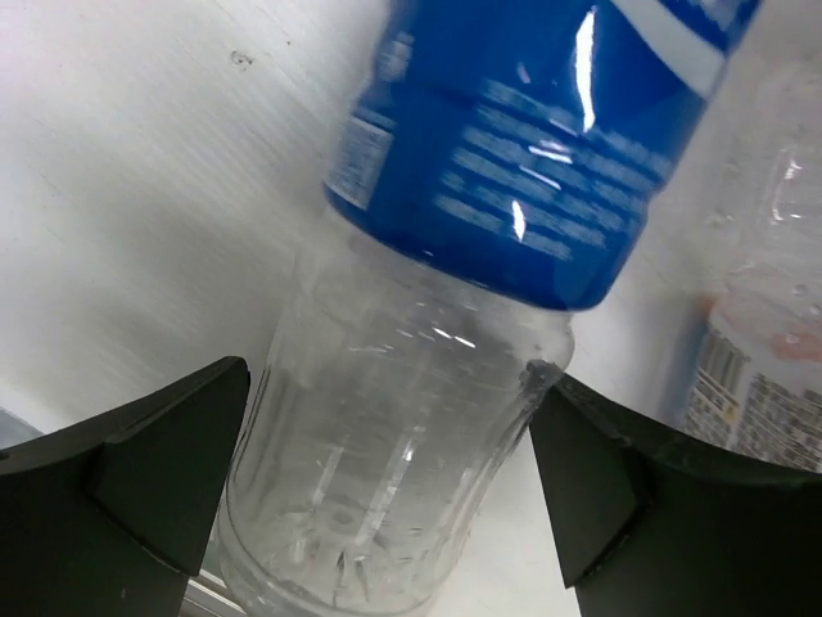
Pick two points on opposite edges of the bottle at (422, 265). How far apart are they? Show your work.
True span ~ 8.2 cm
Opposite edges: (325, 215), (571, 343)
Span in the image = sqrt((571 - 325)**2 + (343 - 215)**2) = 277 px
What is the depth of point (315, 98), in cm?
12.8
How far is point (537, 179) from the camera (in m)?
0.115
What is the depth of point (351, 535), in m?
0.159
